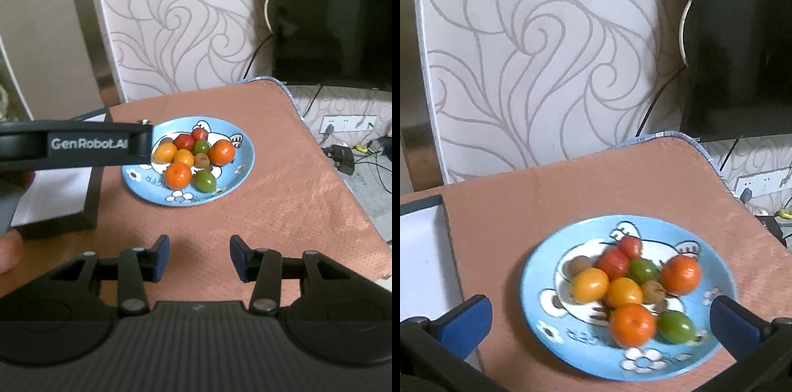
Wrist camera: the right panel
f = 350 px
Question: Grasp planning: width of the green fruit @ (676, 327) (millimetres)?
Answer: 32 millimetres.

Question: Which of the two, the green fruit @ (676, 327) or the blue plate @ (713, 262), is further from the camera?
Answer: The blue plate.

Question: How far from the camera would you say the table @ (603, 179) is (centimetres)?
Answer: 52.2 centimetres.

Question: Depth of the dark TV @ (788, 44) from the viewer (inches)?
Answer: 24.2 inches.

